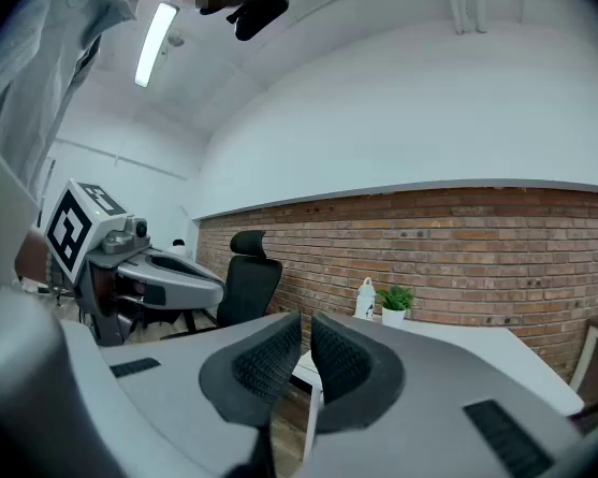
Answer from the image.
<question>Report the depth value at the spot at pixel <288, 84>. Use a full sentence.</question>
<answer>The spot at pixel <288, 84> lies at roughly 57.0in from the camera.</answer>
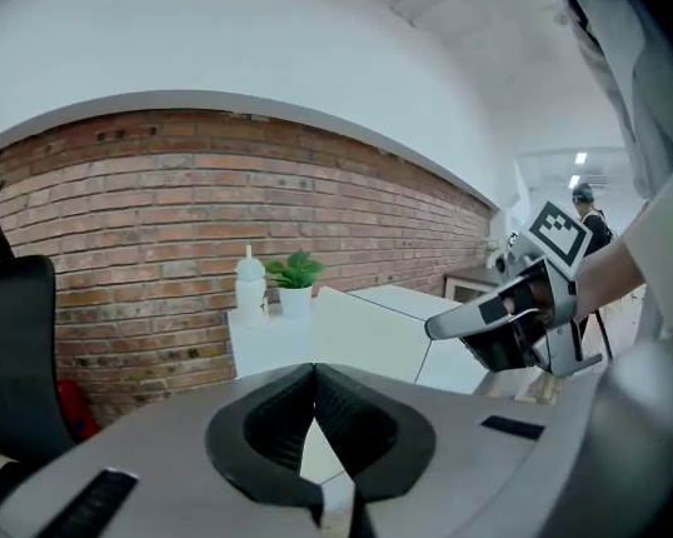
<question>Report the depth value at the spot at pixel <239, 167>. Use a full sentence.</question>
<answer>The spot at pixel <239, 167> lies at roughly 22.0in from the camera.</answer>
